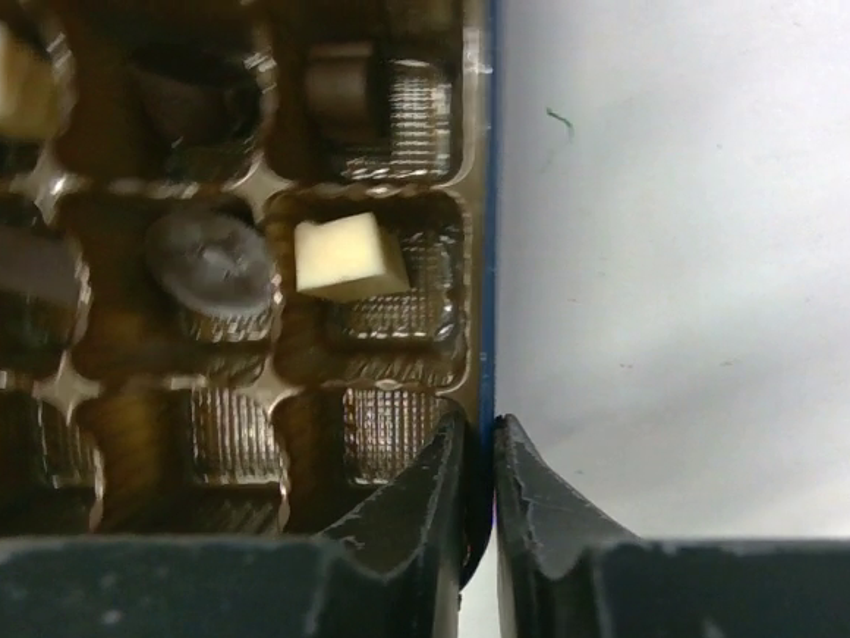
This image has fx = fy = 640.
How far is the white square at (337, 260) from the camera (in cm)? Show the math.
Real size ~ 2.5 cm
Edges: (295, 266), (397, 252)
Size in the image = sqrt((397 - 295)**2 + (266 - 252)**2) = 103 px
Distance from the camera = focal length * real size / size in the image = 640 * 2.5 / 103 = 15.5 cm
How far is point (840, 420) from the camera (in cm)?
19.4
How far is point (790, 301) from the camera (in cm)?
18.9
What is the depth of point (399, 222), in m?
0.17
